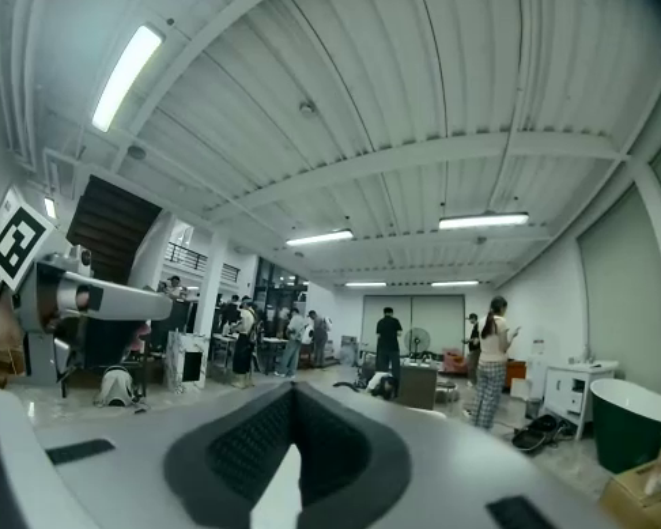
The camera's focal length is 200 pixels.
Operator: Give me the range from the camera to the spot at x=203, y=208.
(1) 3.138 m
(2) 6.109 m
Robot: 1
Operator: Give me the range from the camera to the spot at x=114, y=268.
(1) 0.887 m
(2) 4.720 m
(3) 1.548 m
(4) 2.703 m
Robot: 4
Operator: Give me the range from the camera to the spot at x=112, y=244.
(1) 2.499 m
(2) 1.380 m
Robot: 1
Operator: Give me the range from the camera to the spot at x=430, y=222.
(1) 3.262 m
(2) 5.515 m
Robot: 1
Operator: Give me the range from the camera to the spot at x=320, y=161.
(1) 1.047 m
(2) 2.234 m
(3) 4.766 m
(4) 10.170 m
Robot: 2
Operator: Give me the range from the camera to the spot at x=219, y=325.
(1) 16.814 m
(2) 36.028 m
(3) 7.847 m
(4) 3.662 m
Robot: 4
